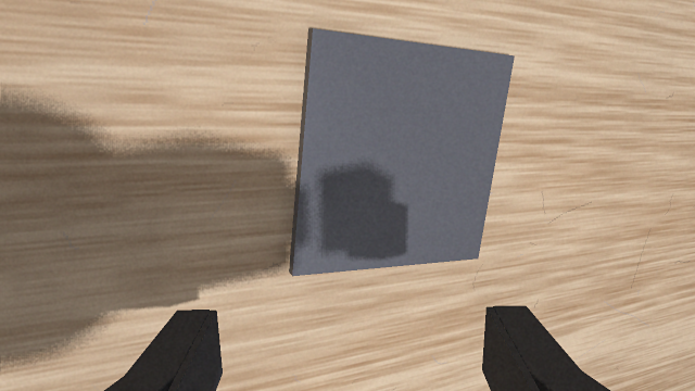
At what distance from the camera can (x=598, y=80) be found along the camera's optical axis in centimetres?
20.6

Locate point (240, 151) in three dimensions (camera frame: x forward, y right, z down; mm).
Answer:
(150, -31, -13)

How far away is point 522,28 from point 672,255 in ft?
0.53

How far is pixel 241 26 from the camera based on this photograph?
0.14 metres

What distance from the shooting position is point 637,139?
0.23 m

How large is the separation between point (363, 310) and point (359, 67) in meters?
0.09

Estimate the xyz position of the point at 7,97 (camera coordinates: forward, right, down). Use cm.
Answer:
(12.2, -8.1, -2.3)

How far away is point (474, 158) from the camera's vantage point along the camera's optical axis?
0.18m

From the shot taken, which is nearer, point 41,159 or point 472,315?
point 41,159

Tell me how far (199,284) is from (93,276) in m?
0.03

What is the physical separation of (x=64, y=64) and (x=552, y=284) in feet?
0.67

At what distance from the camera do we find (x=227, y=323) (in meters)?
0.16

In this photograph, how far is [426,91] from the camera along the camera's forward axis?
168 millimetres

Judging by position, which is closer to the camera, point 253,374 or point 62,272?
point 62,272

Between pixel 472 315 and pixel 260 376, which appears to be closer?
pixel 260 376

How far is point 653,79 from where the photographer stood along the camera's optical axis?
0.22 metres

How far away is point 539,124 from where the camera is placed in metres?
0.20
